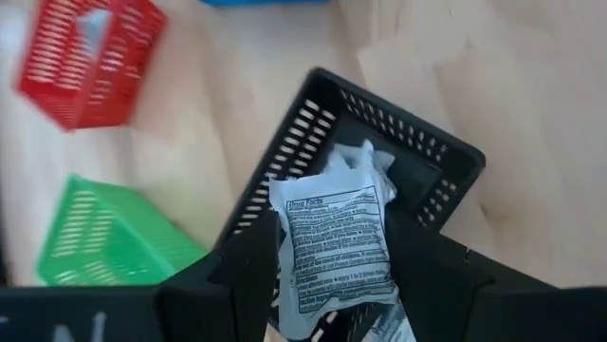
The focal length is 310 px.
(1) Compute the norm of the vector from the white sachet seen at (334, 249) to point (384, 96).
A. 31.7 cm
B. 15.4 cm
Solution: B
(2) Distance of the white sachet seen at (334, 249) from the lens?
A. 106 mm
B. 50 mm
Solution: A
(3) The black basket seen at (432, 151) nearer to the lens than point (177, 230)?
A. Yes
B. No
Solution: A
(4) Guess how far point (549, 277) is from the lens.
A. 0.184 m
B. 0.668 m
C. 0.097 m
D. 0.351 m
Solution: A
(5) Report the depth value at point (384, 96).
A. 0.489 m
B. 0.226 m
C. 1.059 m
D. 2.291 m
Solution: B
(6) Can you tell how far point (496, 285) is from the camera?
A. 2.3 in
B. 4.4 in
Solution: A
